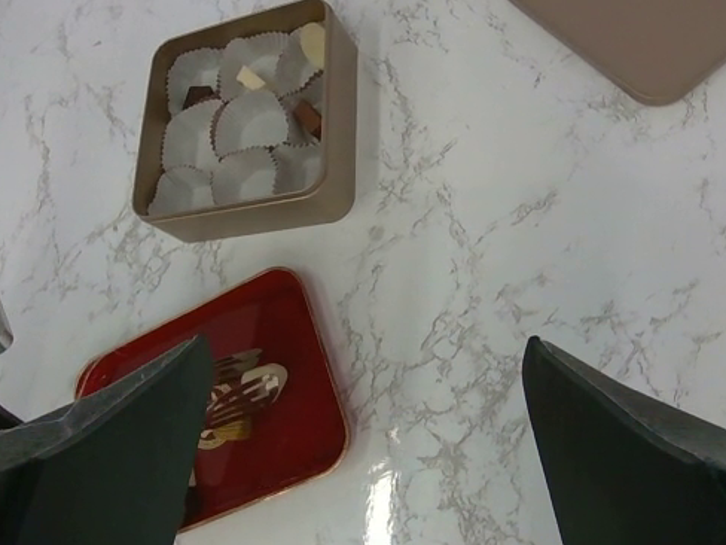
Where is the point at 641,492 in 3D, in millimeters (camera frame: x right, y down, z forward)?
(40, 32, 83)

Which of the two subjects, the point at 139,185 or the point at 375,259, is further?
the point at 139,185

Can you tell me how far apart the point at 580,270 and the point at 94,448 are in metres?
0.365

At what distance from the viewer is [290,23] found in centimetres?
51.8

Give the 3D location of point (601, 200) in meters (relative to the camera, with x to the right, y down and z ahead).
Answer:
(0.168, -0.051, 0.406)

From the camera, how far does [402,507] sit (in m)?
0.399

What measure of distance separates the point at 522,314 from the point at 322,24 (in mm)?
304

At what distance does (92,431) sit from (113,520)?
1.7 cm

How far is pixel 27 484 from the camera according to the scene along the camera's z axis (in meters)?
0.071

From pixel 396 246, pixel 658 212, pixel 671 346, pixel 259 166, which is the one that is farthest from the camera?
pixel 259 166

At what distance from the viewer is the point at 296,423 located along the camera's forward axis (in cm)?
44.4

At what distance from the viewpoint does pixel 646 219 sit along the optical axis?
15.38 inches

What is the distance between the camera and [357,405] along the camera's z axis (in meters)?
0.432

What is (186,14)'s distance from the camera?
2.076 ft

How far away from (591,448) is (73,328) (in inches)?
22.19

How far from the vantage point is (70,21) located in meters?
0.711

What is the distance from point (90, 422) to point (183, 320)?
16.52 inches

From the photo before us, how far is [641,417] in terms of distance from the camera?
90 mm

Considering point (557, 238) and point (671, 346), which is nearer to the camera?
point (671, 346)

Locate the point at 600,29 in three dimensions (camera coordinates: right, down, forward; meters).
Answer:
(0.184, -0.188, 0.444)

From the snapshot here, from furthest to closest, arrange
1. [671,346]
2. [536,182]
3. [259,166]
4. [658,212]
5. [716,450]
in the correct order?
1. [259,166]
2. [536,182]
3. [658,212]
4. [671,346]
5. [716,450]

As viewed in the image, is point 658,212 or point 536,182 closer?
point 658,212

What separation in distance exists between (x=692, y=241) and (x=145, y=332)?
427 mm
